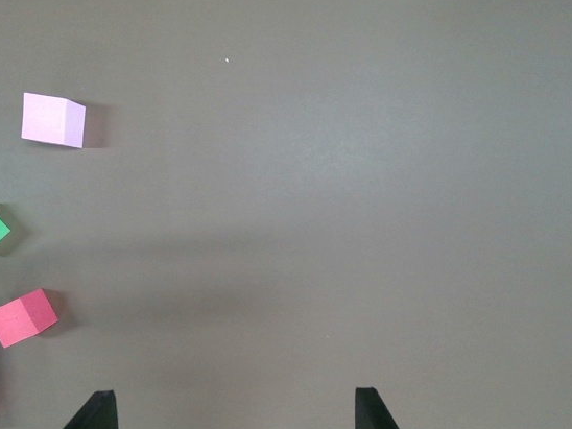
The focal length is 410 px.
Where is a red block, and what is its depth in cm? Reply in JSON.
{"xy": [27, 315], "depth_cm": 59.8}
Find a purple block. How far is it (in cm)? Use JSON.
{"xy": [53, 119], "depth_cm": 55.3}
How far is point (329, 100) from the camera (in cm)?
60.1
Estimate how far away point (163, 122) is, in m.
0.609
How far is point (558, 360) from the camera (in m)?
0.655
